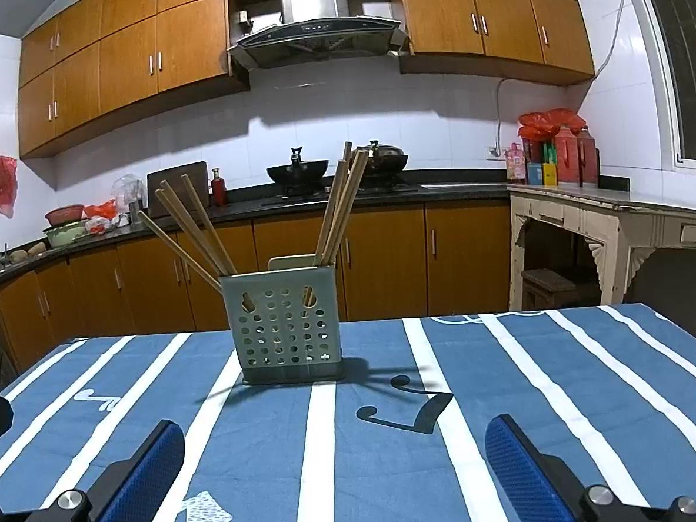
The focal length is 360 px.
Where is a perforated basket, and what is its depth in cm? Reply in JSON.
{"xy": [282, 312], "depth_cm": 41.3}
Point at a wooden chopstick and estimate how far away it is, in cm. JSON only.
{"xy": [165, 193], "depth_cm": 33.6}
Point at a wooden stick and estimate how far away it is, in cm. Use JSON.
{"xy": [210, 230], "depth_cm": 37.2}
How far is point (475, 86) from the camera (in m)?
1.767
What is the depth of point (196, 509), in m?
0.261
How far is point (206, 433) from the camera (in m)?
0.361
